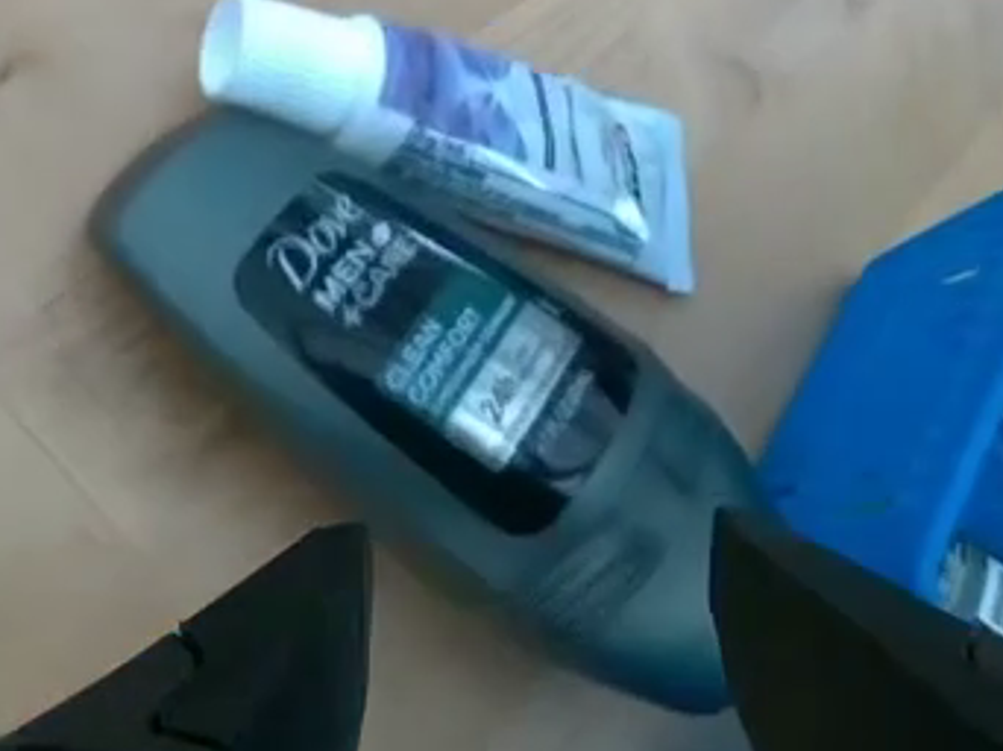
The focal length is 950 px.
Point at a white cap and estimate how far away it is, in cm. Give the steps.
Position in the image: (288, 60)
Endpoints: (200, 41), (377, 84)
Span in the image = √((377 - 200)² + (84 - 41)²) = 182 px
Real span ≈ 2.6 cm
Distance = focal length · real span / span in the image = 950 · 2.6 / 182 = 13.6 cm
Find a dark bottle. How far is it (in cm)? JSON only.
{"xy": [441, 438], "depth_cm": 11.9}
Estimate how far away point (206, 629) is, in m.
0.075
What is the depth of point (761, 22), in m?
0.212
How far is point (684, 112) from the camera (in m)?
0.196
